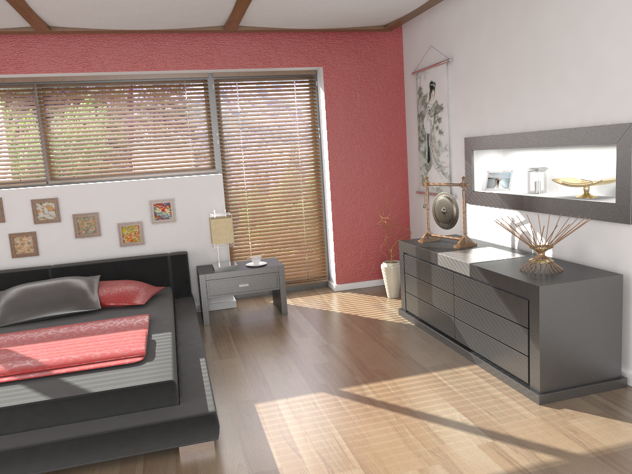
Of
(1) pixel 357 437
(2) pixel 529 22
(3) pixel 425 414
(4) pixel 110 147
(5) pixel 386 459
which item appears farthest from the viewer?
(4) pixel 110 147

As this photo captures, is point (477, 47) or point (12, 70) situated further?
point (12, 70)

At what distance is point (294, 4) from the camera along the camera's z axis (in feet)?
12.3

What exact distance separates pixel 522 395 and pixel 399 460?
906 mm

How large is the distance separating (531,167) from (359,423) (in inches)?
90.4

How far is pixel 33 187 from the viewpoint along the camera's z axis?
4519 mm

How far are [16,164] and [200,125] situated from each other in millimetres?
1567

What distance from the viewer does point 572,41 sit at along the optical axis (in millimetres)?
3068

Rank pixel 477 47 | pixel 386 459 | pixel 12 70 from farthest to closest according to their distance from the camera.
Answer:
pixel 12 70
pixel 477 47
pixel 386 459

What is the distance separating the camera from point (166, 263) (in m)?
4.57

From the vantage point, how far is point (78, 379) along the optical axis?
266 centimetres

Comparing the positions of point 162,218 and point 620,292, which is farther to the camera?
point 162,218

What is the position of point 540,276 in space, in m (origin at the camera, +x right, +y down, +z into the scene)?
(1.18, 0.21, 2.87)

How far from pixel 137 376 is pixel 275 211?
278 centimetres

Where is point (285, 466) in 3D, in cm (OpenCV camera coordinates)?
(-13, 99, 236)

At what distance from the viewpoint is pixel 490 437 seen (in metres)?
2.48

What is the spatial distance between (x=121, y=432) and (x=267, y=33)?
362 centimetres

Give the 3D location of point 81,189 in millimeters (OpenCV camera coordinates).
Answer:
(-1928, -393, 4494)

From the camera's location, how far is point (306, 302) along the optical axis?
4968mm

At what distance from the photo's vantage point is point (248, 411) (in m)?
2.89

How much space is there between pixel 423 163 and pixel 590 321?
246 centimetres

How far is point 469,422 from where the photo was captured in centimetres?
262

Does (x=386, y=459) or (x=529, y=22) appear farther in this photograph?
(x=529, y=22)
